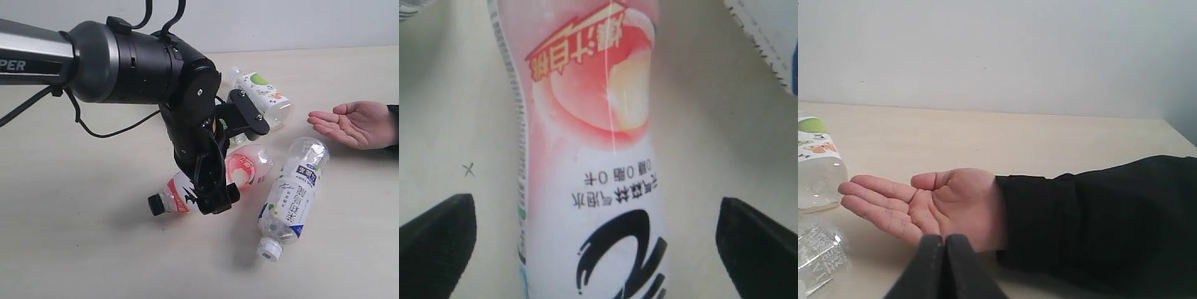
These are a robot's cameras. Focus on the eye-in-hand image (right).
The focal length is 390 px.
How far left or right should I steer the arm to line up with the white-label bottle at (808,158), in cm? It's 13.6 cm to the left.
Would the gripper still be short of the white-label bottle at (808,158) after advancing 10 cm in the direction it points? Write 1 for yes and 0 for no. 1
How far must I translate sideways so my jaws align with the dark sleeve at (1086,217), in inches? 4.6 in to the right, more or less.
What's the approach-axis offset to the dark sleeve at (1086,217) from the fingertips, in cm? 17.3 cm ahead.
